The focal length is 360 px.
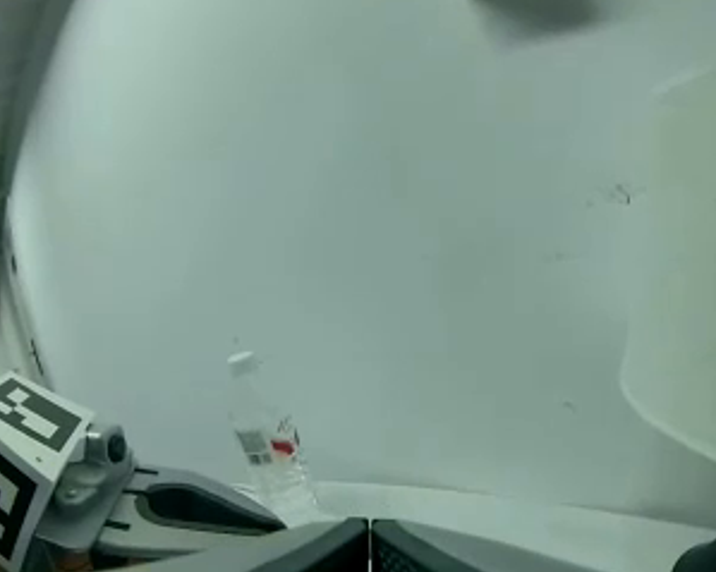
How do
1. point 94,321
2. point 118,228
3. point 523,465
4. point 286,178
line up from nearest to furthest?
point 523,465 → point 286,178 → point 118,228 → point 94,321

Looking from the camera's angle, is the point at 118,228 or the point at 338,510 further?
the point at 118,228

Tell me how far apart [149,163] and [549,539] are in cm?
88.3

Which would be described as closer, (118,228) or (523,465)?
(523,465)

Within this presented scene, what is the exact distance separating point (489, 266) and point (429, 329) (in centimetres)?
9.5

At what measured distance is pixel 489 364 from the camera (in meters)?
0.350

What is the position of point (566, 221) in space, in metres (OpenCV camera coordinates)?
(0.179, -0.061, 0.289)

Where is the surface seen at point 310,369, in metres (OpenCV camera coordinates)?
(-0.069, 0.118, 0.504)

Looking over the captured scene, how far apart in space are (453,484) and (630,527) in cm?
20.8

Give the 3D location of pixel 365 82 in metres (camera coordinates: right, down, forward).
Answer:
(0.006, -0.223, 0.379)

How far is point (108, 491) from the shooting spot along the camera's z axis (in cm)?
16.3

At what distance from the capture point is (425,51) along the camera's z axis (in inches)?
13.20

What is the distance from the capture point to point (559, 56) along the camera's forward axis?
0.877 ft

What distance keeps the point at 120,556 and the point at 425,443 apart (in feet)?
1.149

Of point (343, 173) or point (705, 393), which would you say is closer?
point (705, 393)

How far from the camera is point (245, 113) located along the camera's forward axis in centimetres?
49.1

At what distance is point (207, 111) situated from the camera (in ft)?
1.774

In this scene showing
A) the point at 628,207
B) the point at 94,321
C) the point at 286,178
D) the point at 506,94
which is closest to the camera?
the point at 628,207

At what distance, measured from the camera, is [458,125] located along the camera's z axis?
331mm

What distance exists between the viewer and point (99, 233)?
36.61 inches

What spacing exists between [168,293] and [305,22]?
1.836ft

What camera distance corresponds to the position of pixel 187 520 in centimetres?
20.1

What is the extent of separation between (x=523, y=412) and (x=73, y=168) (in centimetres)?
140.1
